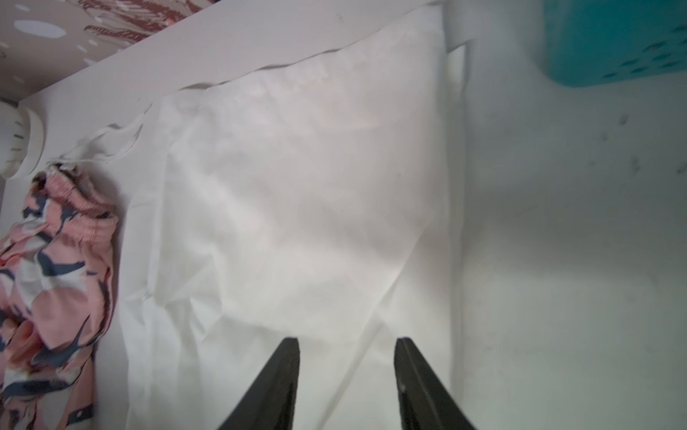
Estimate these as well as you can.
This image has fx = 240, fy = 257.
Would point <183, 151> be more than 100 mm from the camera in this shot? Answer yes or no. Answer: Yes.
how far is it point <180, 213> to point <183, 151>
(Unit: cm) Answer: Straight line: 6.4 cm.
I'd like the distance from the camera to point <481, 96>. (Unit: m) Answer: Estimated at 0.163 m.
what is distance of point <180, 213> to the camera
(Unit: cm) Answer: The camera is 25.3 cm from point <180, 213>.
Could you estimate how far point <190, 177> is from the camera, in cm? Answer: 25.4 cm from the camera.
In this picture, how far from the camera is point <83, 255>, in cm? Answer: Close to 26.2 cm.
